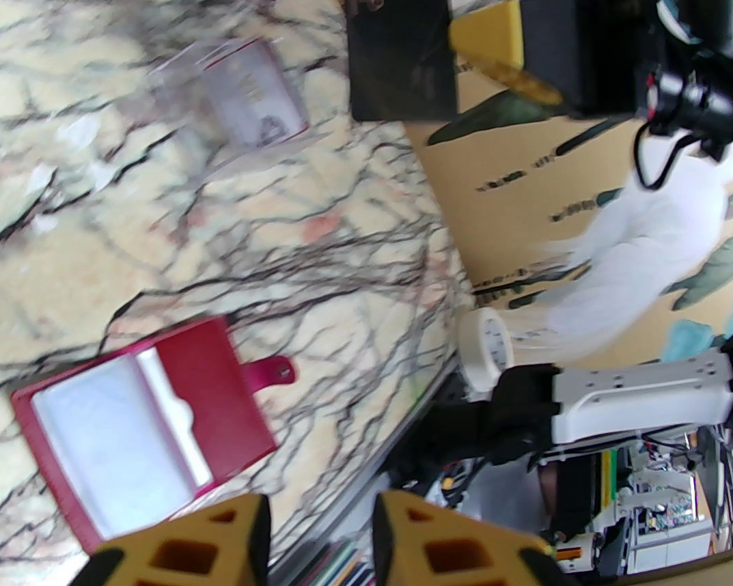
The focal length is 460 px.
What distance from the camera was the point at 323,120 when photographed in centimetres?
49.2

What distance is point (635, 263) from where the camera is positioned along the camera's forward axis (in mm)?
620

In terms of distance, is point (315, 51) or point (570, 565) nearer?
point (315, 51)

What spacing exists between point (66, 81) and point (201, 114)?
12.4cm

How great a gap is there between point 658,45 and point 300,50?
452 millimetres

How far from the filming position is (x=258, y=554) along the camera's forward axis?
73mm

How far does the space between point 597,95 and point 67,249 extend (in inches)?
11.83

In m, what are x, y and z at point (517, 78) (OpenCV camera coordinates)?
(0.077, -0.104, 0.197)

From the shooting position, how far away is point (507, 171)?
0.67m

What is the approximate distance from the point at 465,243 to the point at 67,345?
2.054 ft

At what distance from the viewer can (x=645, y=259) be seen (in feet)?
2.00

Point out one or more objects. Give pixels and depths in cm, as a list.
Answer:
- tape roll (485, 352): 58.9 cm

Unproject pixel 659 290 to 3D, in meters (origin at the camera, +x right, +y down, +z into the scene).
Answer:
(0.474, -0.001, 0.612)

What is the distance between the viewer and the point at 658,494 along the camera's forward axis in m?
1.01

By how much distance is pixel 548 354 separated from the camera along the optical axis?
28.69 inches

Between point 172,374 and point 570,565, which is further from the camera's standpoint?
point 570,565

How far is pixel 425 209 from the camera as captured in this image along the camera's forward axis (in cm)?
64.7

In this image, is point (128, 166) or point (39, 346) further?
point (128, 166)
